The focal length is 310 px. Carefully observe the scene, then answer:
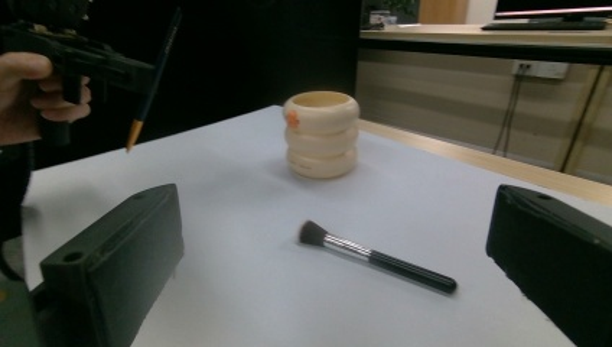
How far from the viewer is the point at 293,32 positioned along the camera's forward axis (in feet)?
4.003

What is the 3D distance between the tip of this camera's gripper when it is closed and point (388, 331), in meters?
0.165

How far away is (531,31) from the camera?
4.325 ft

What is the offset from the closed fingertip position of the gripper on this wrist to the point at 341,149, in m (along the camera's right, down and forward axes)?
(0.037, -0.037, 0.296)

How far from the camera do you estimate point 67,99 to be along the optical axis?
0.285m

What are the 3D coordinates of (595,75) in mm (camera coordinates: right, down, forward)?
(1035, -346, 1114)

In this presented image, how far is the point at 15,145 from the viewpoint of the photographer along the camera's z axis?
32.7 centimetres

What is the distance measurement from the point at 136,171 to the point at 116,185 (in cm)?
4.3

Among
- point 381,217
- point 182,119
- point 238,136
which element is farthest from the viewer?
point 182,119

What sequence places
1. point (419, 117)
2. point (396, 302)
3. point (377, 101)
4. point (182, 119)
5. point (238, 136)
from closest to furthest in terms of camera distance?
1. point (396, 302)
2. point (238, 136)
3. point (182, 119)
4. point (419, 117)
5. point (377, 101)

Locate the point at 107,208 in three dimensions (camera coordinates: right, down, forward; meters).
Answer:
(-0.247, 0.045, 0.388)

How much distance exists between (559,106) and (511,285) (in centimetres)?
130.2

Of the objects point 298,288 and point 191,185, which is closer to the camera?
point 298,288

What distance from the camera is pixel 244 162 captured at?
48.6 cm

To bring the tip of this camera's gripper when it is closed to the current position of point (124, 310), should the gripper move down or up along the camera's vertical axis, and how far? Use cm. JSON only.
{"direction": "down", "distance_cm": 2.1}

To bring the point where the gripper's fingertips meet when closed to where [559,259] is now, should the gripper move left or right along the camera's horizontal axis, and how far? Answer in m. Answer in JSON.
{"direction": "right", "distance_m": 0.045}

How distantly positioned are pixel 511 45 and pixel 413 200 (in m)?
0.889

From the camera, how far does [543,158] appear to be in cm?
131.3

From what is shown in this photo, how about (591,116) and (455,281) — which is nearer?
(455,281)

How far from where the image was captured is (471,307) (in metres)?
0.240

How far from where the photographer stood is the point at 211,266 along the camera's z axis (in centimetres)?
29.3

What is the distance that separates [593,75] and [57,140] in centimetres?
154.5

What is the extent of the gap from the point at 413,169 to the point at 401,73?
1.312 m

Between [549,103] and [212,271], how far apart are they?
4.767ft

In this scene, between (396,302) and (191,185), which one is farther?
(191,185)

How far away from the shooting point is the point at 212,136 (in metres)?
0.595

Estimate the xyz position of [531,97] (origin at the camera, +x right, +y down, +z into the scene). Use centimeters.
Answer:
(91.4, -30.4, 125.6)
